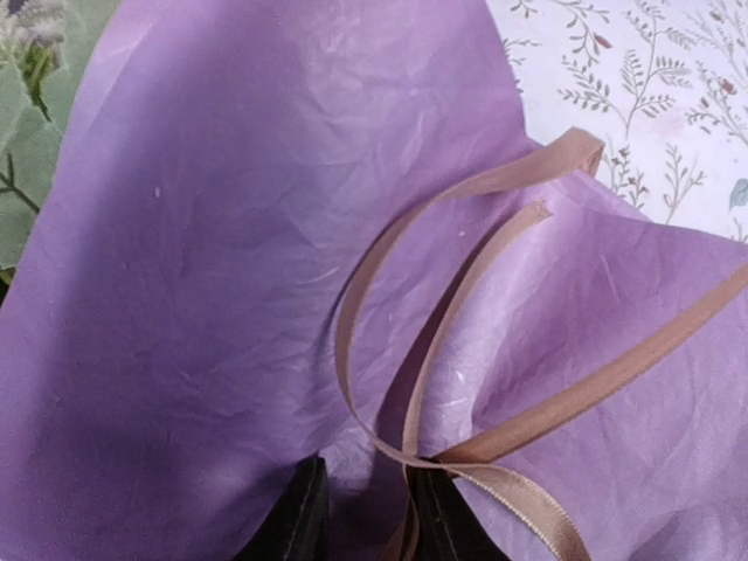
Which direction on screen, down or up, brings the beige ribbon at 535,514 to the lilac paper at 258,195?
Up.
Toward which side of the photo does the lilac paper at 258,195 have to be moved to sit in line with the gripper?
Right.
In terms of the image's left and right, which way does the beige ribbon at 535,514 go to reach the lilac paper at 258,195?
Left.
